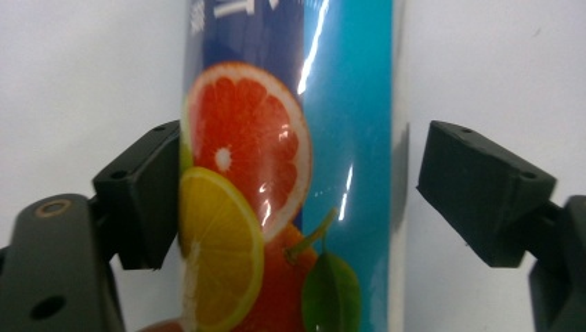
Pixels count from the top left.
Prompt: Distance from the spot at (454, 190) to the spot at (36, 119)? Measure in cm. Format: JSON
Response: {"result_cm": 13.6}

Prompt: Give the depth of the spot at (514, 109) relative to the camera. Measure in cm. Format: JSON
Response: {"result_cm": 12.0}

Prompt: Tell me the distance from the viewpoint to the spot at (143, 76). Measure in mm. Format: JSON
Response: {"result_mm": 104}

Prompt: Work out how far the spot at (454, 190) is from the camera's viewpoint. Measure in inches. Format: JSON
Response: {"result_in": 3.4}

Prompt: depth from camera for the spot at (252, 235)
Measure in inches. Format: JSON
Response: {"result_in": 2.6}

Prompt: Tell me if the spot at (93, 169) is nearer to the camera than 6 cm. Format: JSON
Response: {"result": false}

